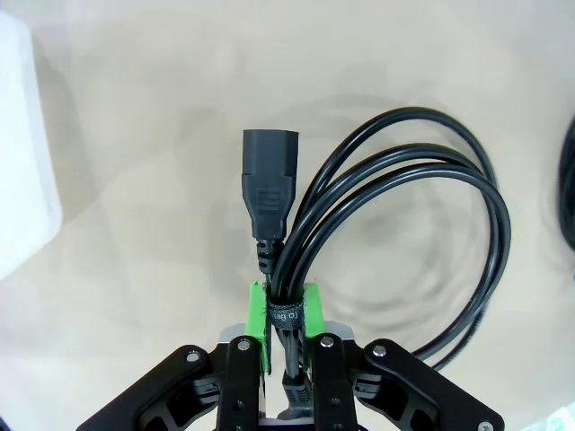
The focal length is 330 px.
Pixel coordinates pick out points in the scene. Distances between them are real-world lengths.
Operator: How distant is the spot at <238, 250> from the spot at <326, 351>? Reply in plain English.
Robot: The distance is about 109mm.
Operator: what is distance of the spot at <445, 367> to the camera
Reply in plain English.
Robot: Maybe 219mm.
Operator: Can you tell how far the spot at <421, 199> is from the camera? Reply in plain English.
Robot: About 186mm from the camera.
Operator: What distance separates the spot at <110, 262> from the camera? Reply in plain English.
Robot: Approximately 205mm.
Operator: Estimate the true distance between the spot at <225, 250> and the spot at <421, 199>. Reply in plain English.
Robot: 124mm
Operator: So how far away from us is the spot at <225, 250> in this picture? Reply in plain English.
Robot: The camera is 199mm from the spot at <225, 250>.
